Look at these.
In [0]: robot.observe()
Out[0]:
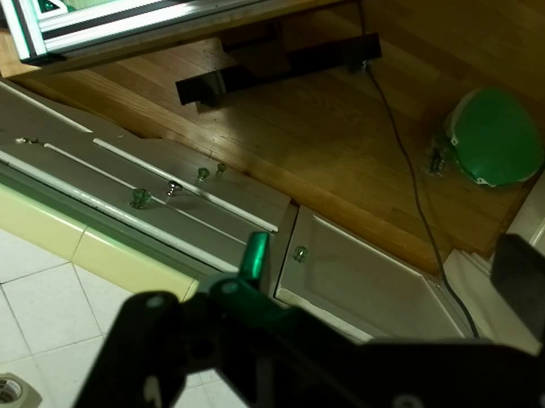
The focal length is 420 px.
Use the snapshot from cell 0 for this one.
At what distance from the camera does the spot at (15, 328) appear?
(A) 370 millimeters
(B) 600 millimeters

(B)

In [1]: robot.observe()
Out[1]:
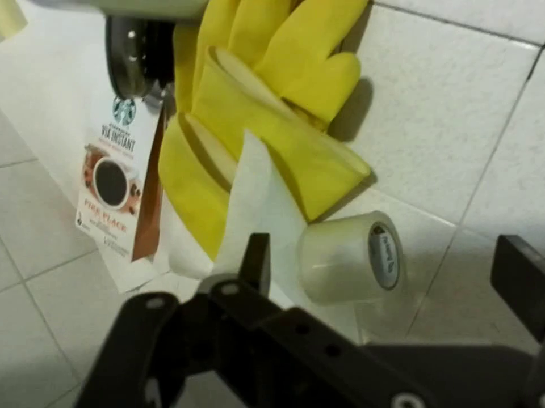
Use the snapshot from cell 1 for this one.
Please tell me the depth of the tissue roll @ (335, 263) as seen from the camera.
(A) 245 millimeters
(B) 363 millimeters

(A)

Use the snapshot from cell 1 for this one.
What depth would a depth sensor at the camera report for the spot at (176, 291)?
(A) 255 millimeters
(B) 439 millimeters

(B)

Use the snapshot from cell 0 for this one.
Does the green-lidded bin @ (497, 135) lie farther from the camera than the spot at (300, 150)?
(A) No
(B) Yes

(A)

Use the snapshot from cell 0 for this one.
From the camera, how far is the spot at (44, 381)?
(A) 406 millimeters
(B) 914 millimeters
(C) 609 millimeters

(C)

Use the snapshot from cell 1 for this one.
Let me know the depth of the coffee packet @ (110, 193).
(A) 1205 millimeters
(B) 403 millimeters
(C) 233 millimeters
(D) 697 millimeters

(B)

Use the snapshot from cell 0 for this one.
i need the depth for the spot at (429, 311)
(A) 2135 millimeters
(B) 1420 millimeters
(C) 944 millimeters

(C)

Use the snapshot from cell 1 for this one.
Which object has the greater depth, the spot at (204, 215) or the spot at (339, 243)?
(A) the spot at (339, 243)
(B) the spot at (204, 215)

(B)

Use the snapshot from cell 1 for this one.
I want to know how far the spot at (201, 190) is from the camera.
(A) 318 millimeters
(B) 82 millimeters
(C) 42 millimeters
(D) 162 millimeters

(A)

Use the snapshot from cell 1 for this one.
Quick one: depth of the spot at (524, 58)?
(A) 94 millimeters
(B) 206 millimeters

(B)

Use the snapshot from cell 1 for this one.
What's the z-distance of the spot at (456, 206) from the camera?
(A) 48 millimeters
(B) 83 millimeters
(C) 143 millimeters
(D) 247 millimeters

(D)

